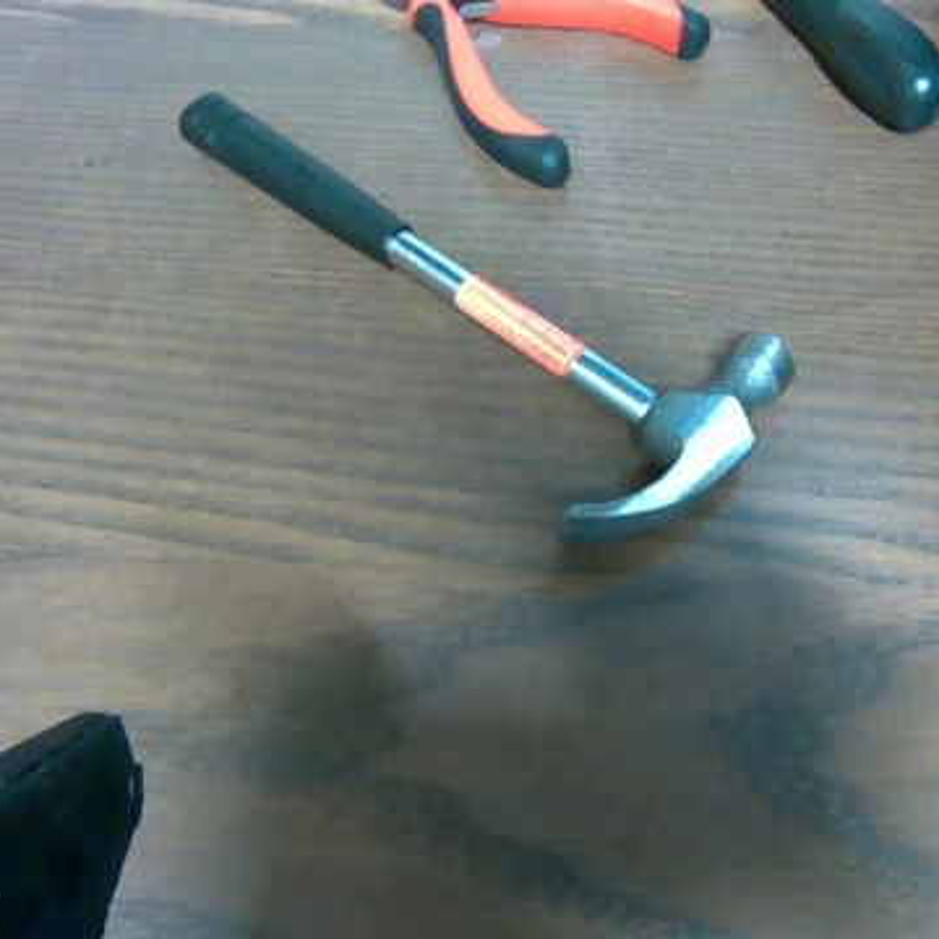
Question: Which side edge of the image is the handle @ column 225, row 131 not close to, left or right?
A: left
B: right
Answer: B

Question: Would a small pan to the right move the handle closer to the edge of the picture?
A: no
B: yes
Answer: B

